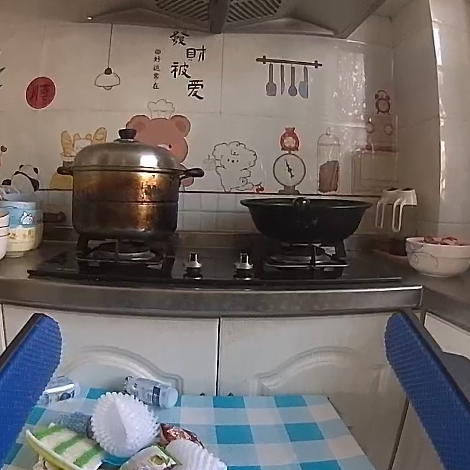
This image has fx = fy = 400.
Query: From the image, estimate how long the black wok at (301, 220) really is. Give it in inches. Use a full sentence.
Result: Judging from the image, the black wok at (301, 220) is about 9.9 inches long.
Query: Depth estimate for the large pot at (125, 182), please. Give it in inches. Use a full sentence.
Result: The depth of the large pot at (125, 182) is 32.1 inches.
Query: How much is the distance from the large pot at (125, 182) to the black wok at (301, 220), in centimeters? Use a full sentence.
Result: The distance from the large pot at (125, 182) to the black wok at (301, 220) is 38.3 centimeters.
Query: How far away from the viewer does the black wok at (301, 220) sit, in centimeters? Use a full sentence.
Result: Measured from the camera, the black wok at (301, 220) is 85.1 centimeters away.
